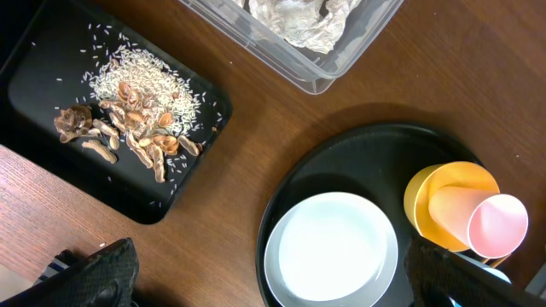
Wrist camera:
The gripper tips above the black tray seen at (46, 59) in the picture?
no
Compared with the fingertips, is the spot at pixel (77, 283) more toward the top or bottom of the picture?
bottom
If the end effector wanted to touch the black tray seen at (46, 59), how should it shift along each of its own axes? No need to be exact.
27 cm left, 3 cm up, 28 cm forward
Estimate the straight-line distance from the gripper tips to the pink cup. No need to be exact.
33 cm
